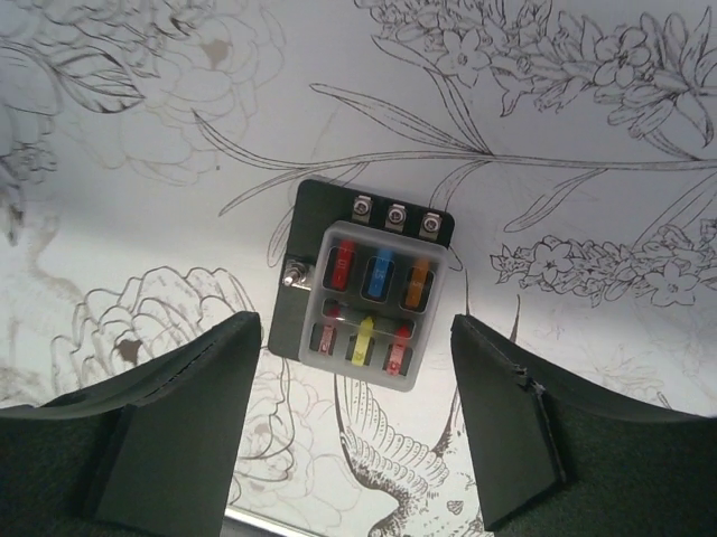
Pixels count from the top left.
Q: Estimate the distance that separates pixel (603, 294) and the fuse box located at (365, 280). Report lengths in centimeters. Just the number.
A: 10.5
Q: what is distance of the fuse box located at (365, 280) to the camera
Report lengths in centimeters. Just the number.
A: 17.8
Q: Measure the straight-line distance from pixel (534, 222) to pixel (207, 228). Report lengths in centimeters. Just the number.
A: 15.0
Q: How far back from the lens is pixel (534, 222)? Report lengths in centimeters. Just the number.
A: 18.9
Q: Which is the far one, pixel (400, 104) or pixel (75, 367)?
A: pixel (75, 367)
